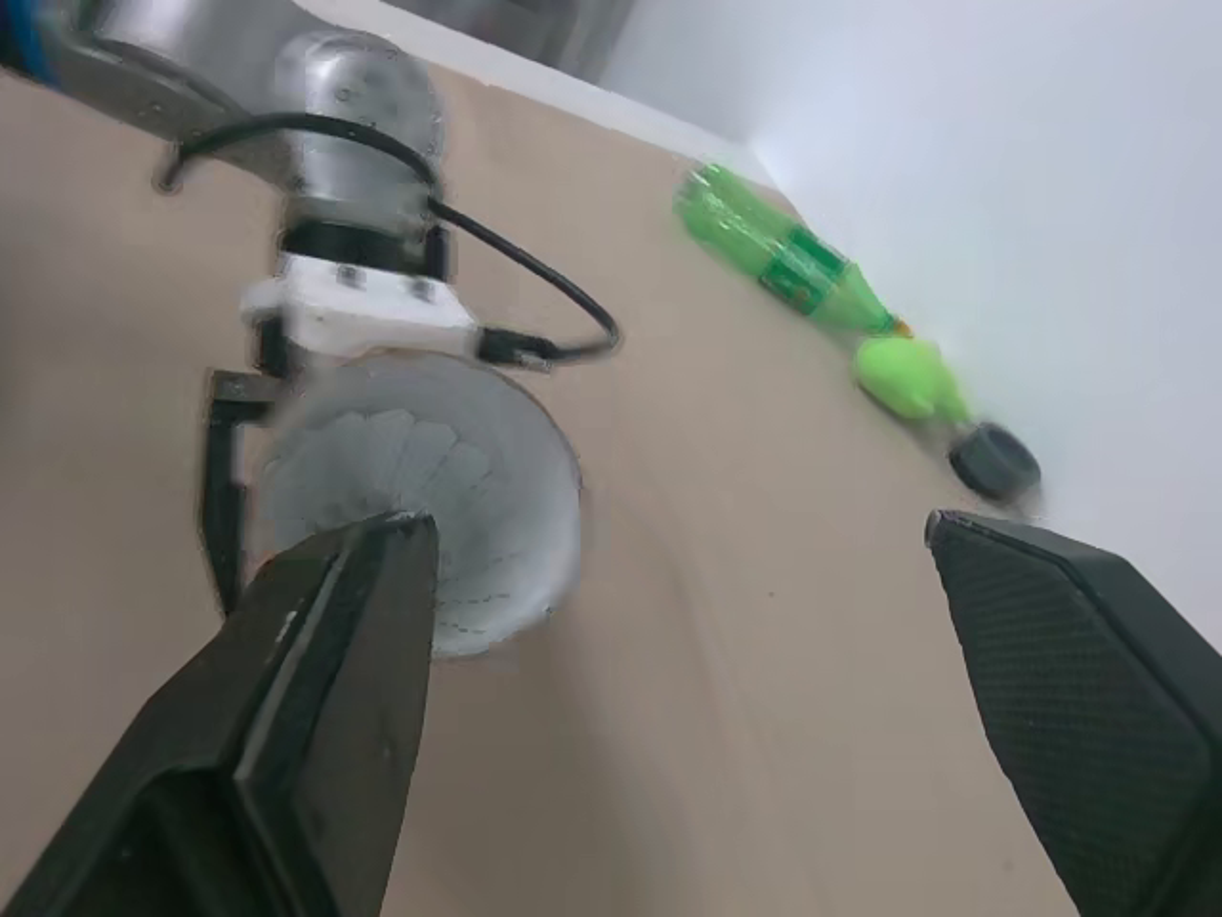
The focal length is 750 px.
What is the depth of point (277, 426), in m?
0.148
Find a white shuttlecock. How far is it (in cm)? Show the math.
Position in the image: (430, 434)
Opposite edges: (284, 408), (575, 577)
Span in pixels = sqrt((575 - 284)^2 + (577 - 408)^2) = 337 px
True span: about 6.9 cm
Depth = focal length * true span / span in pixels = 750 * 6.9 / 337 = 15.4 cm
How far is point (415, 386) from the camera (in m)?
0.156
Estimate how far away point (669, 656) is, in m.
0.347
